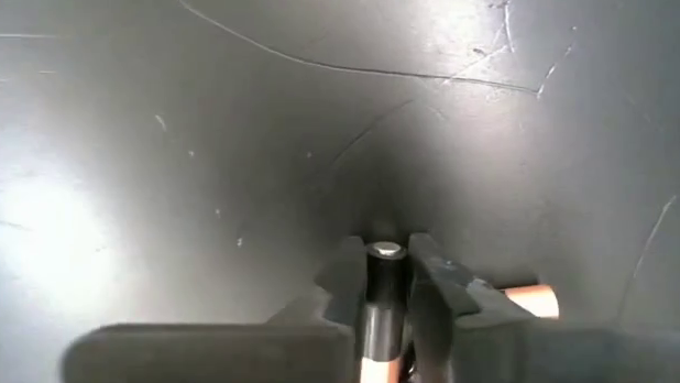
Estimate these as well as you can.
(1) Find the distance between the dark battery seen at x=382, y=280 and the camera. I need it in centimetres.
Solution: 8.8 centimetres
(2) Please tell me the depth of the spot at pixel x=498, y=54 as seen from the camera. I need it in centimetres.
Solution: 8.7 centimetres
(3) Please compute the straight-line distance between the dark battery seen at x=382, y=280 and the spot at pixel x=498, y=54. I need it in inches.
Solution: 2.4 inches
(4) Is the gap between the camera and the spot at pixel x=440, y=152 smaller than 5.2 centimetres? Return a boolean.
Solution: false
